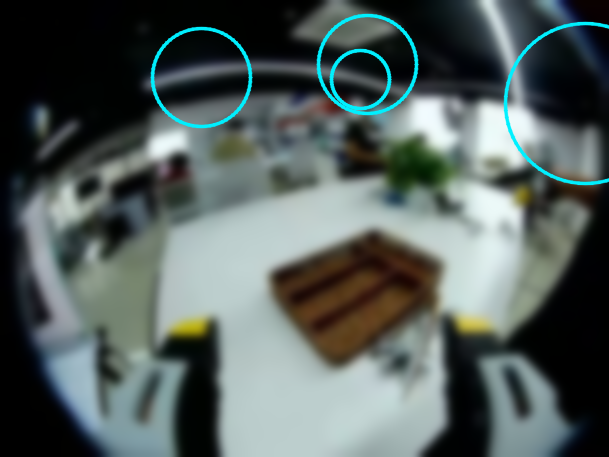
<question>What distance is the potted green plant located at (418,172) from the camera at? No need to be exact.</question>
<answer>Depth: 0.7 metres.</answer>
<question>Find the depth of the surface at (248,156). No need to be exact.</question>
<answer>The camera is 2.2 metres from the surface at (248,156).</answer>
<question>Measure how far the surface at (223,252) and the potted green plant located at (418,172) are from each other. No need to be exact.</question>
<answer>0.8 metres or so.</answer>
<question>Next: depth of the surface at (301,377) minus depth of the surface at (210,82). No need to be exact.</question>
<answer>My estimate is -3.0 metres.</answer>
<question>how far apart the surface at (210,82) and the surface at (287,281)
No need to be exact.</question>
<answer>Somewhere around 5.5 metres.</answer>
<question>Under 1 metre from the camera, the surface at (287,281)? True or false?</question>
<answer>true</answer>
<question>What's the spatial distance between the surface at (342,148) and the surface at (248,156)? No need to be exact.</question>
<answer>roughly 3.6 metres</answer>
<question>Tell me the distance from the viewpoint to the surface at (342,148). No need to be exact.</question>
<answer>It's roughly 5.2 metres from the lens.</answer>
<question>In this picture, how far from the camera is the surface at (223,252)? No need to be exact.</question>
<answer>Somewhere near 0.6 metres.</answer>
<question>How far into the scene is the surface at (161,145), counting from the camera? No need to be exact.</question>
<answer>Close to 2.0 metres.</answer>
